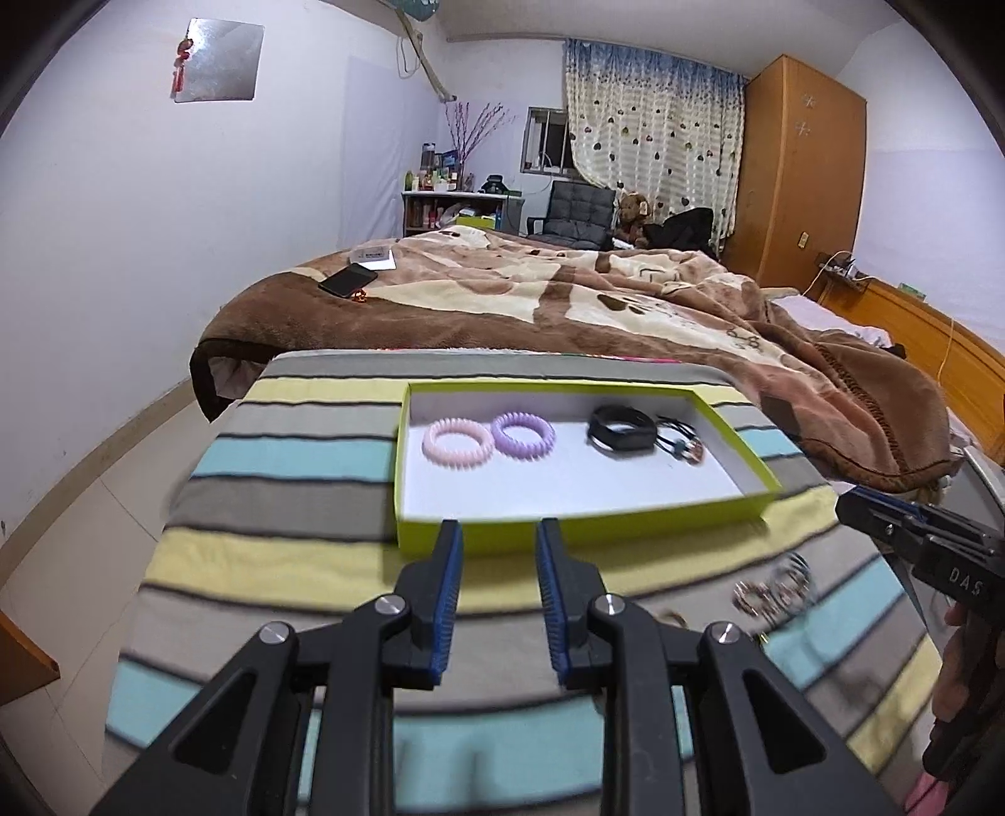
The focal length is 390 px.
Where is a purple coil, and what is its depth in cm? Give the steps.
Pixel: (507, 445)
Endpoints: (492, 436), (555, 436)
Apparent size = 555 − 492 = 63 px
Real size ≈ 5.0 cm
Depth = focal length × real size ÷ apparent size = 390 × 5.0 ÷ 63 = 31.0 cm
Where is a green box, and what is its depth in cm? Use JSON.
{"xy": [584, 486], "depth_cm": 27.1}
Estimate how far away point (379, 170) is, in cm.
185.4
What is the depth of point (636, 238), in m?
2.112
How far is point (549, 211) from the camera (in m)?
2.308
